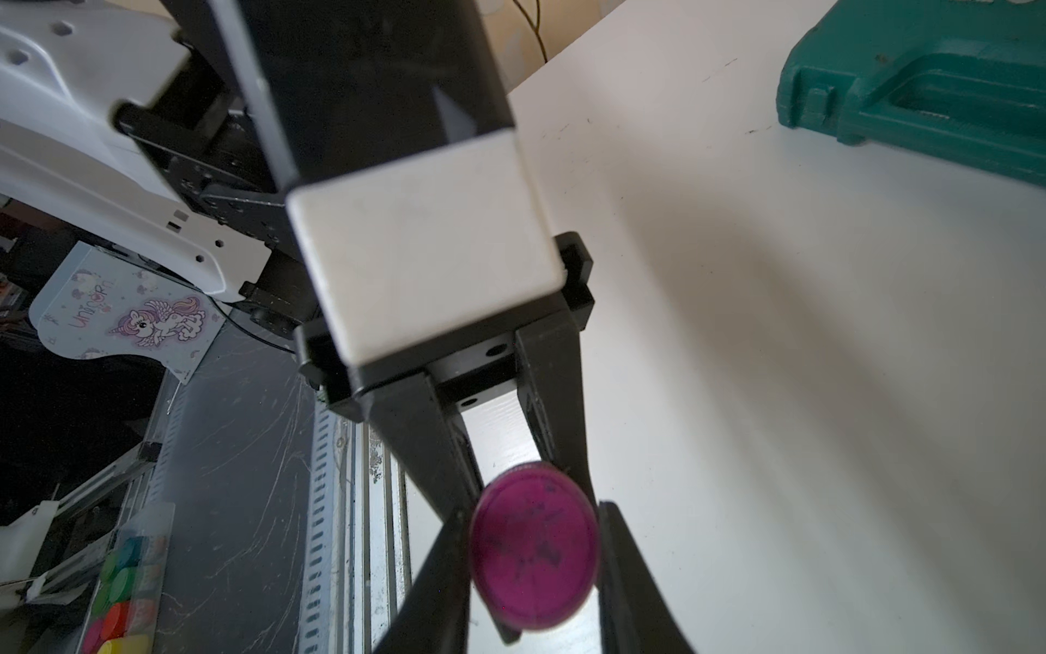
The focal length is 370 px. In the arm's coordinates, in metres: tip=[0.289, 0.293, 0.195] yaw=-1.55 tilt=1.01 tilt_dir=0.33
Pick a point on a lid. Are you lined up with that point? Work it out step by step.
Lid: pixel (535, 527)
Going straight down, the gripper lands at: (530, 530)
Offset right in the picture ≈ 0.003 m
Offset up in the picture ≈ 0.001 m
Picture right, in the arm's axes = (cos(yaw), sin(yaw)) = (cos(-1.55), sin(-1.55)) = (0.021, -1.000)
Picture up, in the arm's axes = (-sin(yaw), cos(yaw)) = (1.000, 0.021)
Move = offset right × picture right + offset up × picture up = 0.003 × (0.021, -1.000) + 0.001 × (1.000, 0.021) = (0.001, -0.003) m
Target = tip + move = (0.289, 0.293) + (0.001, -0.003) = (0.290, 0.290) m
Distance to move = √(0.001² + (-0.003)²) = 0.003 m
Lined up (within 0.02 m)? 0.003 < 0.02, so yes
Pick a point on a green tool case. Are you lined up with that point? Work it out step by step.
Green tool case: pixel (924, 76)
Going straight down, the gripper lands at: (530, 530)
Offset right in the picture ≈ 0.215 m
Offset up in the picture ≈ 0.245 m
Picture right, in the arm's axes = (cos(yaw), sin(yaw)) = (cos(-1.55), sin(-1.55)) = (0.021, -1.000)
Picture up, in the arm's axes = (-sin(yaw), cos(yaw)) = (1.000, 0.021)
Move = offset right × picture right + offset up × picture up = 0.215 × (0.021, -1.000) + 0.245 × (1.000, 0.021) = (0.250, -0.210) m
Target = tip + move = (0.289, 0.293) + (0.250, -0.210) = (0.539, 0.083) m
Distance to move = √(0.250² + (-0.210)²) = 0.326 m
Lined up (within 0.02 m)? 0.326 ≥ 0.02, so no
